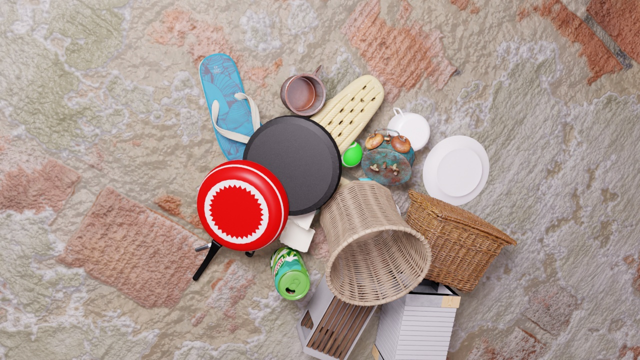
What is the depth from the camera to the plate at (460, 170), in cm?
120.0
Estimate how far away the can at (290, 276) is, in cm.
109.8
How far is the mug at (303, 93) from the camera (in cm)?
103.5
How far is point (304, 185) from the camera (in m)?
1.013
